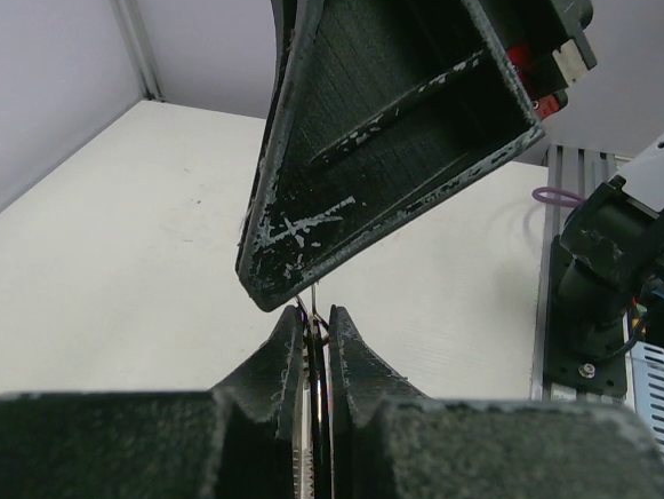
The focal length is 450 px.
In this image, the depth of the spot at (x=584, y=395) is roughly 410 millimeters.
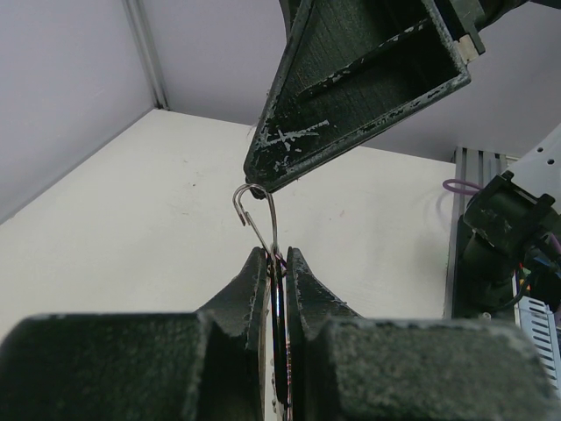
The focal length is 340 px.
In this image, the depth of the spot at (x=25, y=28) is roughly 570 millimeters.
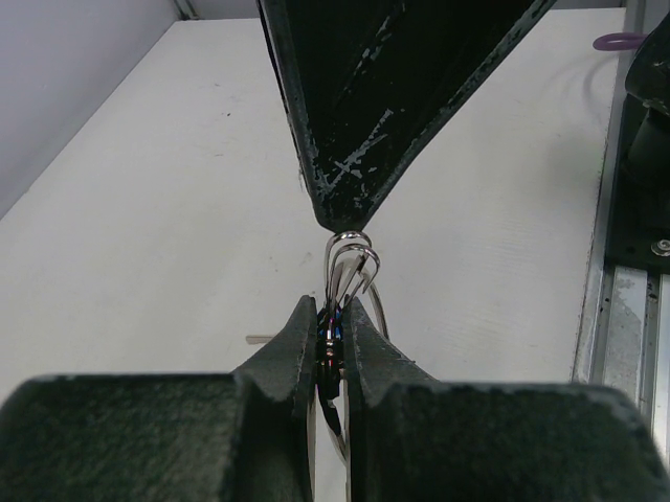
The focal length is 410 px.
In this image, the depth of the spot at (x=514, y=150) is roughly 403 millimeters.
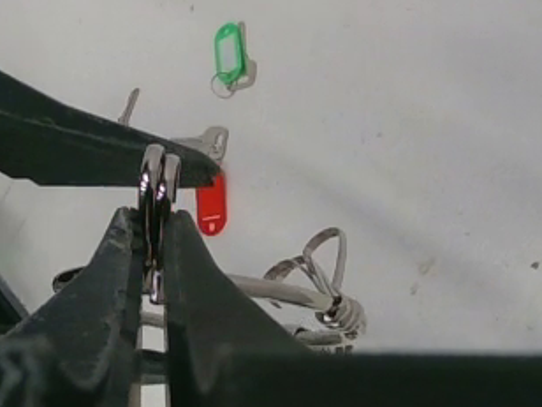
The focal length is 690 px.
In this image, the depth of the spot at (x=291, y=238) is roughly 430 millimeters.
